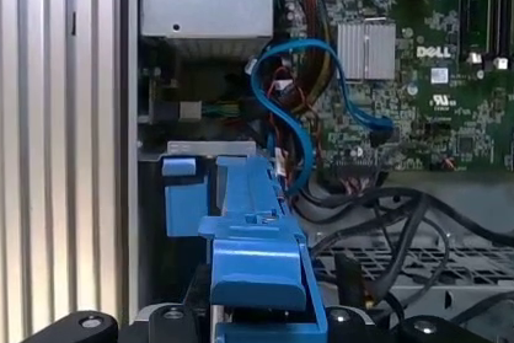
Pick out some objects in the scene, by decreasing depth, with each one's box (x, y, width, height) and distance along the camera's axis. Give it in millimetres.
1. black cable: [299, 188, 122, 37]; 388 mm
2. black cable: [299, 183, 58, 26]; 374 mm
3. black cable: [236, 120, 31, 30]; 329 mm
4. black cable: [375, 293, 31, 30]; 286 mm
5. black cable: [369, 195, 59, 107]; 203 mm

